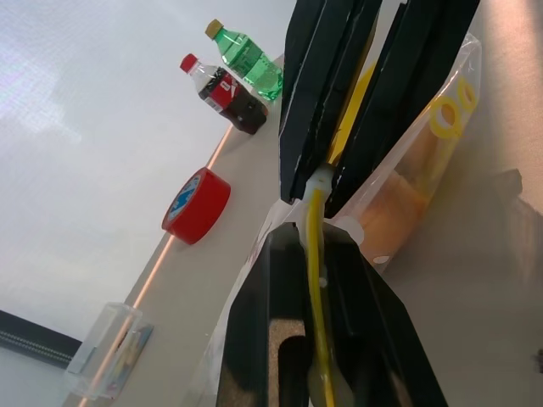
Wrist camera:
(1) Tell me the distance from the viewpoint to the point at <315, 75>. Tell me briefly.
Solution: Maybe 0.07 m.
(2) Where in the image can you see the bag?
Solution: <441, 144>
